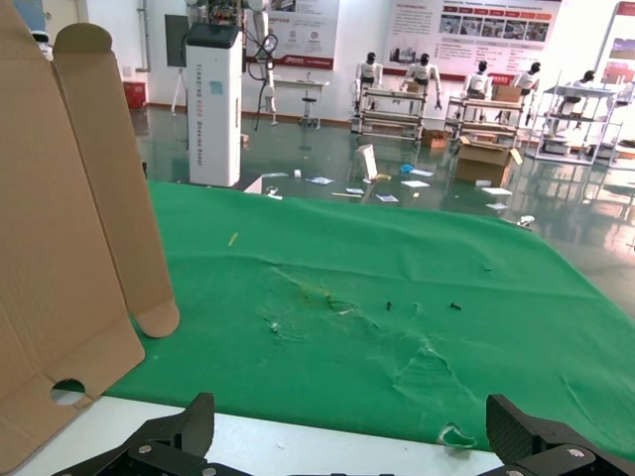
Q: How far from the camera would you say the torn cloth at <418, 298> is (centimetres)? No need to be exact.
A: 51 centimetres
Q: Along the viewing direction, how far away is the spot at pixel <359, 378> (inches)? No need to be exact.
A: 15 inches
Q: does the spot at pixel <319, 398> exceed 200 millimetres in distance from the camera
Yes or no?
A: Yes
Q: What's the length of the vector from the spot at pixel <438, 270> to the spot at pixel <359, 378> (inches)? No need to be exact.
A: 11 inches
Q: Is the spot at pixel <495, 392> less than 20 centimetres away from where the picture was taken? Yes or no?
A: No
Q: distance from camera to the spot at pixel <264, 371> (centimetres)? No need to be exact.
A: 37 centimetres
